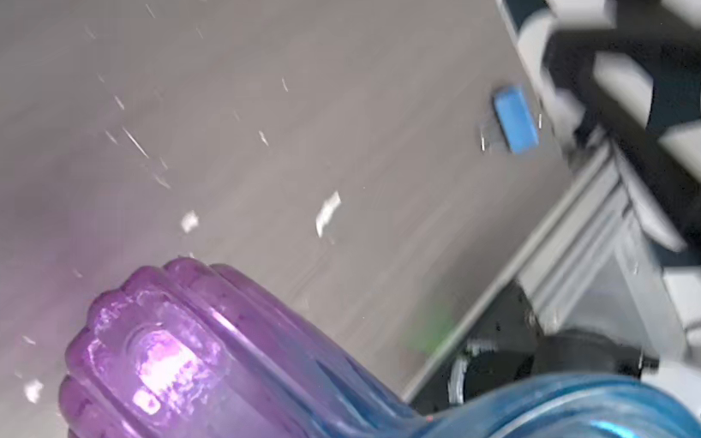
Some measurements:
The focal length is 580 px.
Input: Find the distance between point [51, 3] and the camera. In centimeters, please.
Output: 34.2
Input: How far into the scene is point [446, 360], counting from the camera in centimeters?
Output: 50.7
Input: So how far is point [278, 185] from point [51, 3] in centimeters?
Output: 18.1
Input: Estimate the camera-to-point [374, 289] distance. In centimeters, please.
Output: 47.2
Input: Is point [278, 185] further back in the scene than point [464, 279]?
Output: No.
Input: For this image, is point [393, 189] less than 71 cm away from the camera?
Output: Yes.
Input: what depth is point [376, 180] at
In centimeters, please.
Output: 48.7
